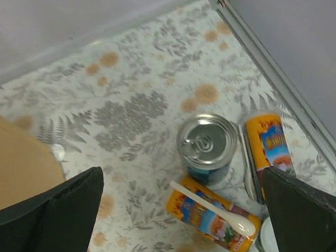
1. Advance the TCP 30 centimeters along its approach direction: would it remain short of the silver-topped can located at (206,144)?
No
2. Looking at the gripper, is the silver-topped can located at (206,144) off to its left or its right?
Right
